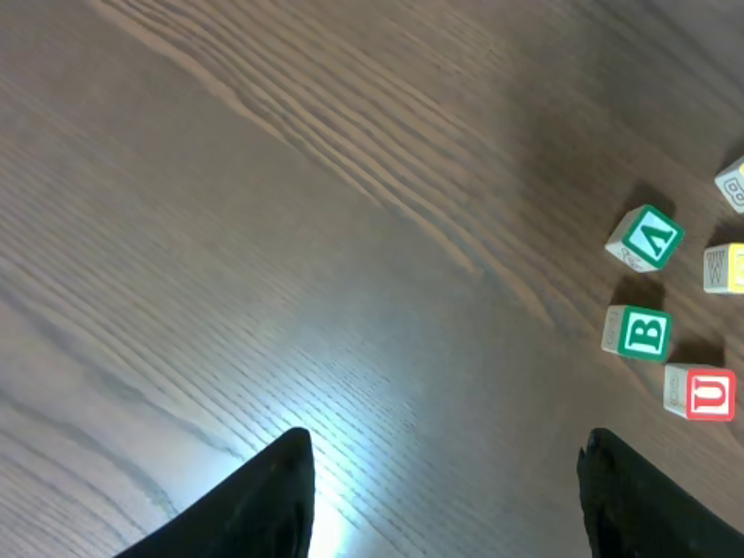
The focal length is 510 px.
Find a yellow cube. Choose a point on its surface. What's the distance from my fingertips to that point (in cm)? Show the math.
Where the fingertips would meet: at (438, 458), depth ≈ 9.5 cm
Yellow cube: at (741, 264), depth ≈ 30.7 cm
Ahead = object depth - fingertip depth = 30.7 - 9.5 = 21.2 cm
Right of the fingertips ≈ 18.4 cm
Down from the fingertips ≈ -4.3 cm
Total distance = √(ahead² + right² + down²) = √(21.2² + 18.4² + (-4.3)²) = 28.4 cm
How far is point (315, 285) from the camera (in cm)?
33.3
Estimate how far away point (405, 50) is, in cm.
34.1
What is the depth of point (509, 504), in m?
0.33
